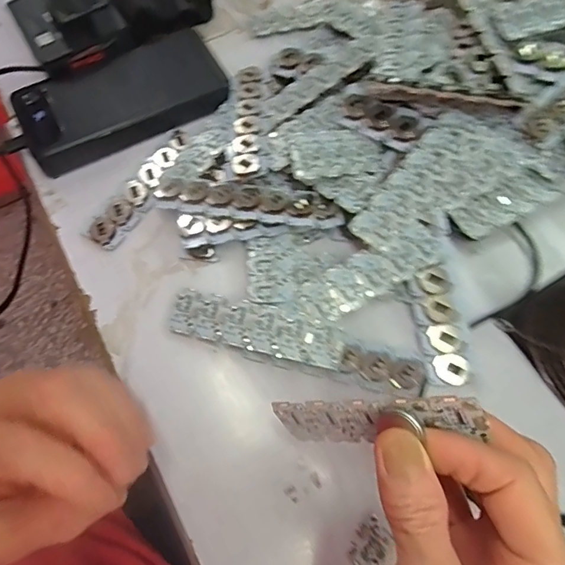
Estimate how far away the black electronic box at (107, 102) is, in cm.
34.0
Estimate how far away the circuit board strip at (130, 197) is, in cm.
32.3
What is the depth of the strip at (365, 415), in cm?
19.1
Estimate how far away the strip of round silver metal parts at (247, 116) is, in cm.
32.2
